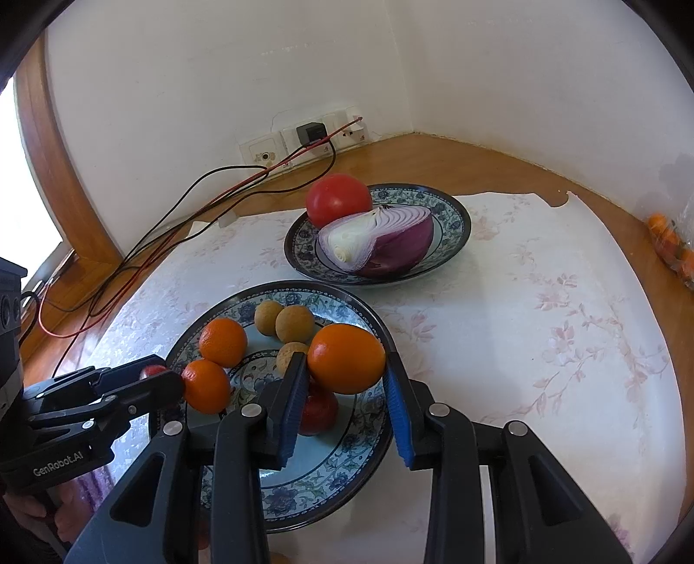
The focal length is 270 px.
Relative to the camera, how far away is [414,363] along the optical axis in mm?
152

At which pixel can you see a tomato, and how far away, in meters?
[338, 200], 0.234 meters

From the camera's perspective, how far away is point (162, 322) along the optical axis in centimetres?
23.7

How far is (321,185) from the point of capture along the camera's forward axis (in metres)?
0.244

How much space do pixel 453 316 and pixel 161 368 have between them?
19.4 cm

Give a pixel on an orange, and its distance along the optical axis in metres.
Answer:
[347,357], 0.104 metres

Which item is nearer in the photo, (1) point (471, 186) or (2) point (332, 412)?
(2) point (332, 412)

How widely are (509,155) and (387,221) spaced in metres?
0.410

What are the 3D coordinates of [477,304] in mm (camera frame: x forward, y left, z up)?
(170, -92, -8)

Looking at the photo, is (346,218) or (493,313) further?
(346,218)

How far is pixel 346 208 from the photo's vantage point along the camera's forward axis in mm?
234

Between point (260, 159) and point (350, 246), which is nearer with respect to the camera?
point (350, 246)

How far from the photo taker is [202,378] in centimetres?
13.5

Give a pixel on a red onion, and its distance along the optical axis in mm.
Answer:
[382,242], 157 mm

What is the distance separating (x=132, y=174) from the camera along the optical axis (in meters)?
0.352

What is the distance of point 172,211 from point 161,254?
121 mm

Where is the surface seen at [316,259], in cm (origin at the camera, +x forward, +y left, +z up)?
(23.9, 2.6, 3.0)

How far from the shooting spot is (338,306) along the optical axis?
0.182 m

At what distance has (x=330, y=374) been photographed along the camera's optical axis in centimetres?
10.5

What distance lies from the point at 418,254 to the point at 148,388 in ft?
0.606
